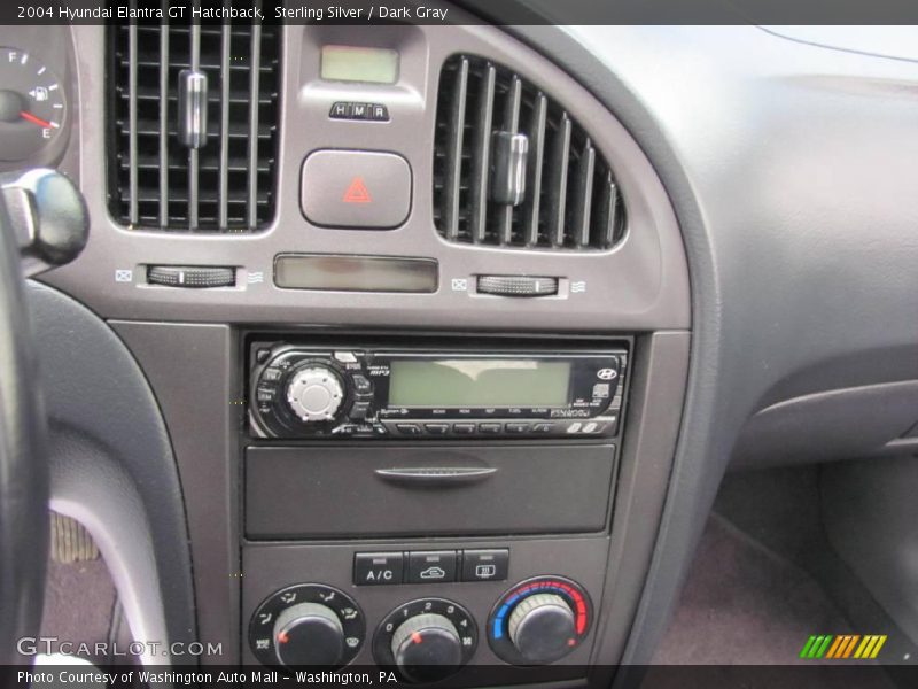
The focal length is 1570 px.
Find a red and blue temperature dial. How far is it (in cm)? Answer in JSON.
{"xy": [539, 620], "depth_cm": 80.5}
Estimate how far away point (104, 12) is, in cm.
69.1
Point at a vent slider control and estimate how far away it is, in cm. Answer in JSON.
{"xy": [516, 285], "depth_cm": 73.8}
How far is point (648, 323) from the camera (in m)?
0.76
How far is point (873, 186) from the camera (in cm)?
78.8
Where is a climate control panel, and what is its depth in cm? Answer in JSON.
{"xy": [421, 631], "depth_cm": 79.8}
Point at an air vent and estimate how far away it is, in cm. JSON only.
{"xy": [193, 126], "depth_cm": 69.0}
